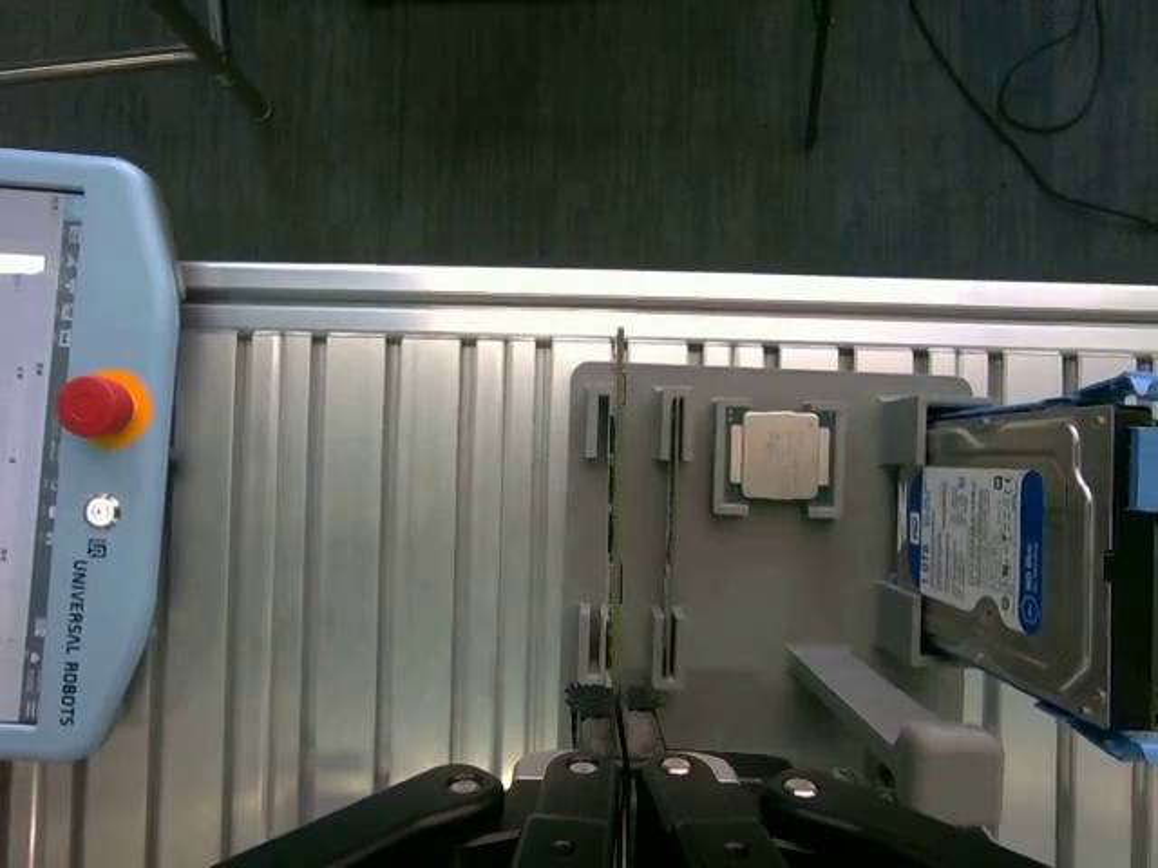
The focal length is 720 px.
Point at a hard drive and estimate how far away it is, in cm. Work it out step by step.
Position in the image: (1005, 561)
Edge pixels: (1023, 407), (1030, 692)
Size in pixels = √((1030 - 1023)² + (692 - 407)²) = 285 px
Physical size ≈ 10.3 cm
Depth = focal length · physical size / size in pixels = 720 · 10.3 / 285 = 26.0 cm
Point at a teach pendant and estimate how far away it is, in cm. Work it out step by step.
Position in the image: (82, 452)
Edge pixels: (89, 156), (89, 753)
Size in pixels = 753 - 156 = 597 px
Physical size ≈ 29.0 cm
Depth = focal length · physical size / size in pixels = 720 · 29.0 / 597 = 35.0 cm
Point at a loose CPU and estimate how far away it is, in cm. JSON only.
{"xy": [782, 452], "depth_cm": 35.2}
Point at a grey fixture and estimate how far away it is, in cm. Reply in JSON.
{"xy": [797, 617], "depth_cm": 36.4}
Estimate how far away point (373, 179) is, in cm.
121.6
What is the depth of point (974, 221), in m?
1.236
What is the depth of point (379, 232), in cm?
121.2
